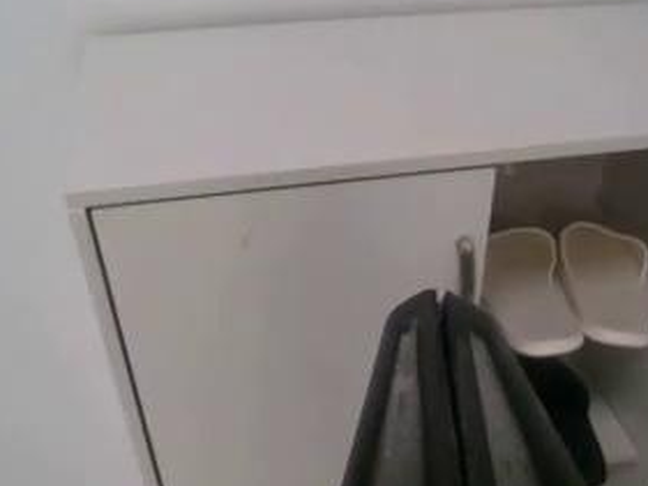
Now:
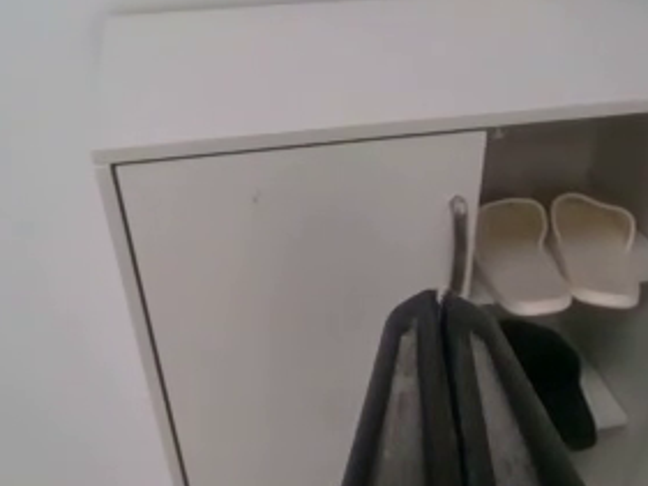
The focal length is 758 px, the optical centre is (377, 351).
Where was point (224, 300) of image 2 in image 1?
[212, 347]
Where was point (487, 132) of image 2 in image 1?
[496, 168]
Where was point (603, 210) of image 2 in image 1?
[615, 240]
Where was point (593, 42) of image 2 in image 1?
[609, 66]
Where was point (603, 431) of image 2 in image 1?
[613, 466]
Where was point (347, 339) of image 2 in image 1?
[344, 385]
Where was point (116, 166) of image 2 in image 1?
[91, 210]
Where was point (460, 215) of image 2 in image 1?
[466, 254]
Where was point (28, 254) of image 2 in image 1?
[10, 283]
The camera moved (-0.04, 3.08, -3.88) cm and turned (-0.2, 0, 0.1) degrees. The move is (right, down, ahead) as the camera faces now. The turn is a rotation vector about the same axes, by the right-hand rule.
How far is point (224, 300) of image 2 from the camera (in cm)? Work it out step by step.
Same point in image 1: (212, 347)
Lens distortion: small
Without the rotation = (212, 347) rotated by (0.2, 0, -0.1) degrees = (212, 345)
Parallax in y = 345 - 300 = 45 px
Pixels from centre = 345 - 351 = -6 px
Depth = (focal length * move down - pixels from centre * move ahead) / parallax = (758 * 3.08 - (-6) * (-3.88)) / 45 = (2334.64 - 23.28) / 45 = 2311.36 / 45 = 51.4 cm
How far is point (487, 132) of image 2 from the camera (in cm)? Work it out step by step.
Same point in image 1: (496, 168)
Lens distortion: small
Without the rotation = (496, 168) rotated by (0.2, 0, -0.1) degrees = (496, 165)
Parallax in y = 165 - 132 = 33 px
Pixels from centre = 165 - 351 = -186 px
Depth = (focal length * move down - pixels from centre * move ahead) / parallax = (758 * 3.08 - (-186) * (-3.88)) / 33 = (2334.64 - 721.68) / 33 = 1612.96 / 33 = 48.9 cm
